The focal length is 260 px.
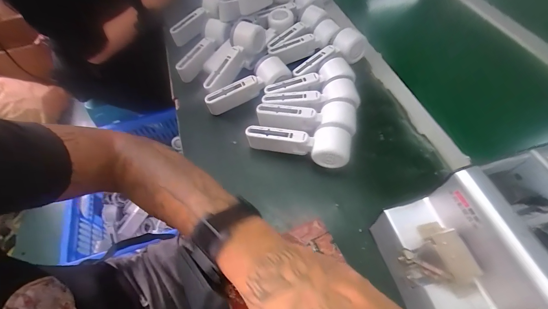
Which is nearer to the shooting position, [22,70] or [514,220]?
[514,220]

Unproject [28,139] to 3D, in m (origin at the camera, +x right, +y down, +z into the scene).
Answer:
(-0.228, -0.014, 0.243)

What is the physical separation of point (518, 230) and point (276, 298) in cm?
21.7

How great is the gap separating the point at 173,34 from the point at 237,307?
0.557 metres

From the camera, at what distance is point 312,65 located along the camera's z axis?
49.3 centimetres

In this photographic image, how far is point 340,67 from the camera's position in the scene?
48.6 cm

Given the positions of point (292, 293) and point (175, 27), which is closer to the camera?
point (292, 293)

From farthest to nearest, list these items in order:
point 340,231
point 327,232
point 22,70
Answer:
1. point 22,70
2. point 340,231
3. point 327,232

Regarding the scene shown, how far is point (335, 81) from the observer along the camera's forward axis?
454 mm

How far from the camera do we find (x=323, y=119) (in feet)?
1.430

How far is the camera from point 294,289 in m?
0.199

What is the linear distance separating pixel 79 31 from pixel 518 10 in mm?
1517

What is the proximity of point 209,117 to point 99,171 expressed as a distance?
235 millimetres

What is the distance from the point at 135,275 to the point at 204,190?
306 millimetres

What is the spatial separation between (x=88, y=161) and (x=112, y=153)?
0.92 inches

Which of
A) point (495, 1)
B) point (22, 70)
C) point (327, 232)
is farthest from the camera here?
point (22, 70)

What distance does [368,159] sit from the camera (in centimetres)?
42.7

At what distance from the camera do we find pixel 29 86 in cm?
129.8

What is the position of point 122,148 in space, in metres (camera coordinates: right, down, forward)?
(-0.173, -0.006, 0.300)

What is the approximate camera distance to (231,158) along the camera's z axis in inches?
18.13

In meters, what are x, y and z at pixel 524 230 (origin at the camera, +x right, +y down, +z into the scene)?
(0.216, 0.066, 0.226)

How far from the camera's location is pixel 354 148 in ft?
1.414

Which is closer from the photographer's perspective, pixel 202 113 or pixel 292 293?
pixel 292 293
